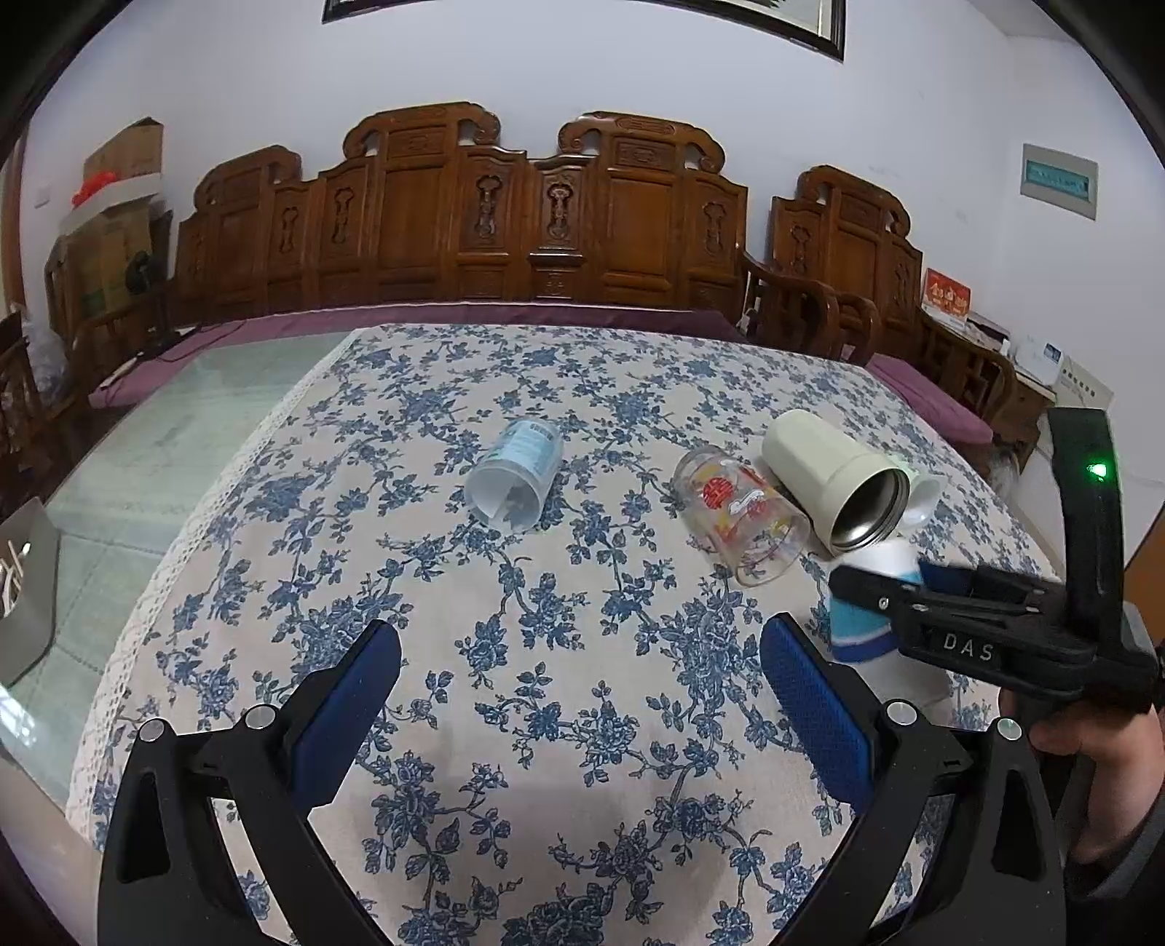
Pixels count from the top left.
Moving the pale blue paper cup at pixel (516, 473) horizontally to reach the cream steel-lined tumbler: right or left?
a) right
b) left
a
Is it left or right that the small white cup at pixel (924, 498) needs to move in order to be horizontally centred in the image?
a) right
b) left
b
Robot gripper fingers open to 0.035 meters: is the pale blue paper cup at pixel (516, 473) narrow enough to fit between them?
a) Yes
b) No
b
